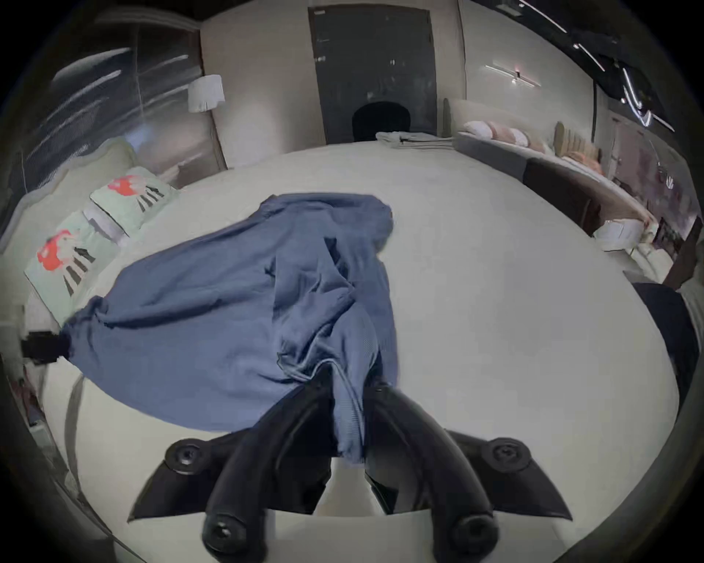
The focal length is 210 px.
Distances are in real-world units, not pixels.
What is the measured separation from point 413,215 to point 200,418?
340mm

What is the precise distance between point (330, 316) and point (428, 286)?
3.86 inches

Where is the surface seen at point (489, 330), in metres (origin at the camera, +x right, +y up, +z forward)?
(0.113, -0.039, 0.145)

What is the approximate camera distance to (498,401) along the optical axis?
0.104m

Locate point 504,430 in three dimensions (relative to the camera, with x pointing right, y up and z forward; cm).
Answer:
(9.9, -9.6, 8.8)

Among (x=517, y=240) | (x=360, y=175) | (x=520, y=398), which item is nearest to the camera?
(x=520, y=398)

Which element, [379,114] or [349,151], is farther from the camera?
[379,114]

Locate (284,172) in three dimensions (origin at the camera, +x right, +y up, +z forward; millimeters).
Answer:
(-218, 356, 594)

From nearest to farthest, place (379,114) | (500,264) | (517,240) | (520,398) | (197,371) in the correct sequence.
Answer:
(520,398) < (197,371) < (500,264) < (517,240) < (379,114)

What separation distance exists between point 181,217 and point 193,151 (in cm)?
195.3

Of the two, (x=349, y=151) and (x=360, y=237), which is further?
(x=349, y=151)

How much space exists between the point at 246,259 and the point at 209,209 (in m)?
0.378

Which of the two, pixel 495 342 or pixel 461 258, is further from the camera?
pixel 461 258

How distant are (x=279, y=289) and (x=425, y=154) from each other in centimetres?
73.8

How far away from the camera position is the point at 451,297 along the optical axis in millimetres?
174

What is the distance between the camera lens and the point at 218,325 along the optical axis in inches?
6.27

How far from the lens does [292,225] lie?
0.271 m

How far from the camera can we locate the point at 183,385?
12.8 centimetres

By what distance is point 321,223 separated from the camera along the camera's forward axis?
0.263 m

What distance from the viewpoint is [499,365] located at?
122 mm

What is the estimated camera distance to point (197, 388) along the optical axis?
12.6cm

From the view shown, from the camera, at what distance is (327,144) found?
2217mm

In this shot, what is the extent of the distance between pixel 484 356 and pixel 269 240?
269 mm
